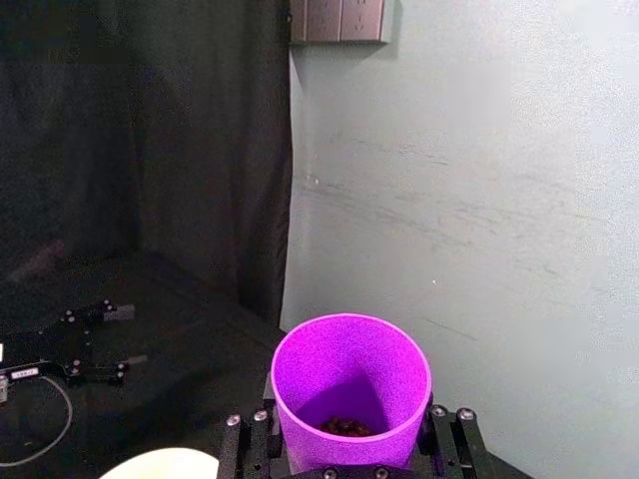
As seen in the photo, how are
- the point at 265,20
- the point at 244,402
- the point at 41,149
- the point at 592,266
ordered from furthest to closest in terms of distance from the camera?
the point at 265,20
the point at 41,149
the point at 592,266
the point at 244,402

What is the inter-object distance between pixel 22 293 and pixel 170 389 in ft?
1.319

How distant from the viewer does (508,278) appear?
0.694 meters

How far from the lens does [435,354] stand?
2.721 ft

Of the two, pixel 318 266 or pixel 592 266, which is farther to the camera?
pixel 318 266

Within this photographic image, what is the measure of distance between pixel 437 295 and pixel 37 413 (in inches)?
26.47

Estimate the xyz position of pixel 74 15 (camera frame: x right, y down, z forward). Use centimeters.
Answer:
(-42.6, -39.2, 68.0)

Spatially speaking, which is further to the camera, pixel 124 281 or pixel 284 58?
pixel 284 58

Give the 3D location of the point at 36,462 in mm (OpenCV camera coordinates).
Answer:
(-309, 244, 427)

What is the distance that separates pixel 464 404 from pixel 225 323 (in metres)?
0.526

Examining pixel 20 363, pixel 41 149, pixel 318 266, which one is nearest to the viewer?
pixel 20 363

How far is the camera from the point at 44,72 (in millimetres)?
680

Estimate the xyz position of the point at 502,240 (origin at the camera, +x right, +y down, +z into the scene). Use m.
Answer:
(0.322, 0.002, 0.684)

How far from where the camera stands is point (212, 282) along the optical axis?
100.3 centimetres

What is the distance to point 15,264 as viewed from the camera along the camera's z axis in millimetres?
738

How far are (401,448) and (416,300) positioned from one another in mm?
734

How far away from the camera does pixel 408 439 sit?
0.119 metres

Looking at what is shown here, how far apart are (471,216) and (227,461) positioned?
67.2 centimetres

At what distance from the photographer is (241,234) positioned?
0.977 meters

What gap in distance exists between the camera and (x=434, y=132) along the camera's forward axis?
2.345 ft

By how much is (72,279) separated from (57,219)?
0.123m

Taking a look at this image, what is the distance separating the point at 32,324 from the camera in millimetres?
639

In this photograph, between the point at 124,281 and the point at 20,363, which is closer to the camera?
the point at 20,363
